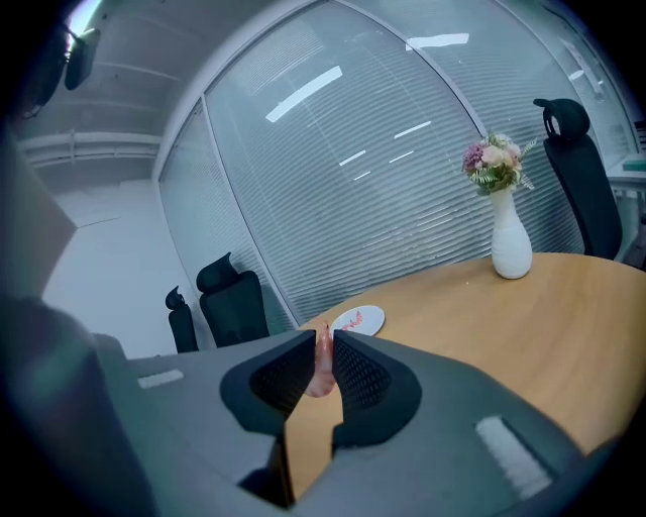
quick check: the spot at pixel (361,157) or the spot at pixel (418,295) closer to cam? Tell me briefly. the spot at pixel (418,295)
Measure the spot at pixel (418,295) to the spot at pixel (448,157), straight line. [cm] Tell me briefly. roughly 46.5 centimetres
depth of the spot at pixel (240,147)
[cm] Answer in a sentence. It's about 63.0 centimetres away.
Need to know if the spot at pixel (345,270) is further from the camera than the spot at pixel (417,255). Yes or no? Yes.
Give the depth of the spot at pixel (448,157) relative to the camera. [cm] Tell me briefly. 37.0 centimetres, roughly.
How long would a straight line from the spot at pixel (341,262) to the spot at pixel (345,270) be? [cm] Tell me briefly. Roughly 3.8 centimetres in a straight line.
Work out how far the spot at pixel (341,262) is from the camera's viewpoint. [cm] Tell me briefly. About 62.1 centimetres from the camera.
